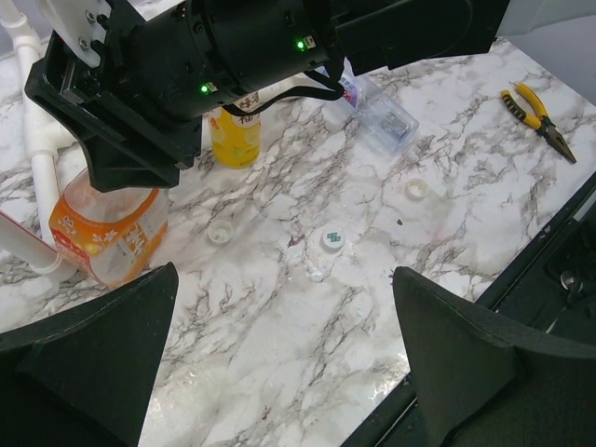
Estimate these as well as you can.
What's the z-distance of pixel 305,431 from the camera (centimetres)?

38.7

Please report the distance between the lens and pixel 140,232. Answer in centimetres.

34.4

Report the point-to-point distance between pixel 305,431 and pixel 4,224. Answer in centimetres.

34.6

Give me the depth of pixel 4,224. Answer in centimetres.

30.1

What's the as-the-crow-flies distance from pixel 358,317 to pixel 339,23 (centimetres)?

35.1

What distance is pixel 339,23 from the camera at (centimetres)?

15.8

